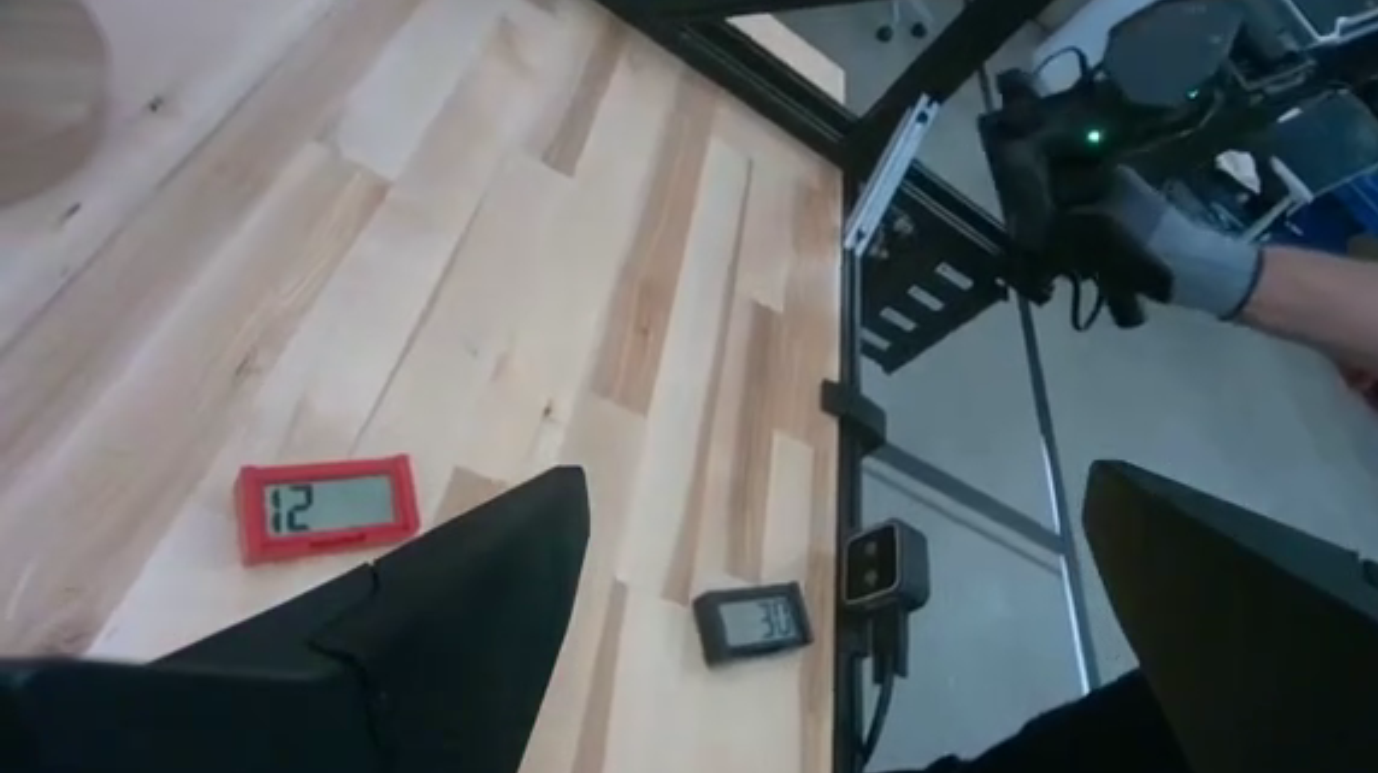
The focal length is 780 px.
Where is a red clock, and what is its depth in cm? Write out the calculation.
Pixel: (319, 506)
Edges: (320, 463), (332, 551)
Apparent size = √((332 - 320)² + (551 - 463)²) = 89 px
Actual size ≈ 3.7 cm
Depth = focal length · actual size / apparent size = 780 · 3.7 / 89 = 32.4 cm
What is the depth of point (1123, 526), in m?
0.097
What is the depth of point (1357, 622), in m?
0.063
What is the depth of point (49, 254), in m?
0.313
